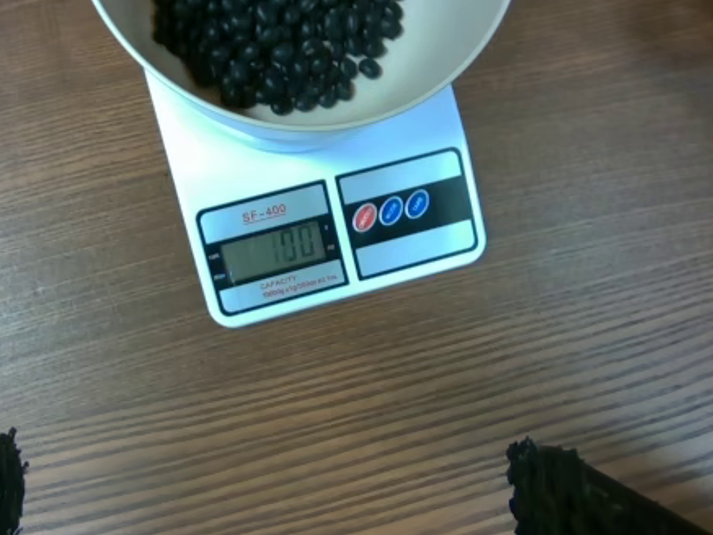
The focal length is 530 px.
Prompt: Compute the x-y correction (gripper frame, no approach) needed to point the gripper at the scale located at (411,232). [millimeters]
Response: 69 millimetres to the right / 27 millimetres down

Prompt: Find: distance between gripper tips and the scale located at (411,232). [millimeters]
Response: 204 millimetres

